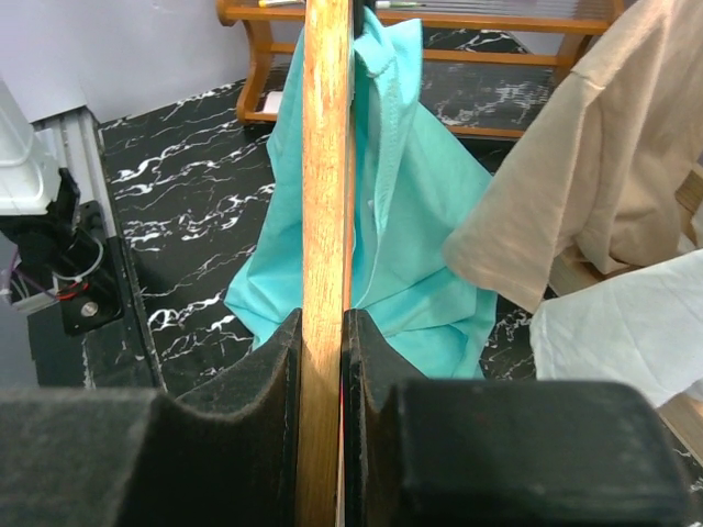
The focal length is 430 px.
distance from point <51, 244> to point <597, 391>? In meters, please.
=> Approximately 0.559 m.
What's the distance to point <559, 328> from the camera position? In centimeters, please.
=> Approximately 29.2 cm.
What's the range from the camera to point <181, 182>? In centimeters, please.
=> Approximately 62.3 cm.
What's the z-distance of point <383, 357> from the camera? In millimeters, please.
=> Approximately 97 mm.
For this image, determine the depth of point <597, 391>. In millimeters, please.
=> Approximately 35 mm.
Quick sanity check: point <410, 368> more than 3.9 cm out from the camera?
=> Yes.
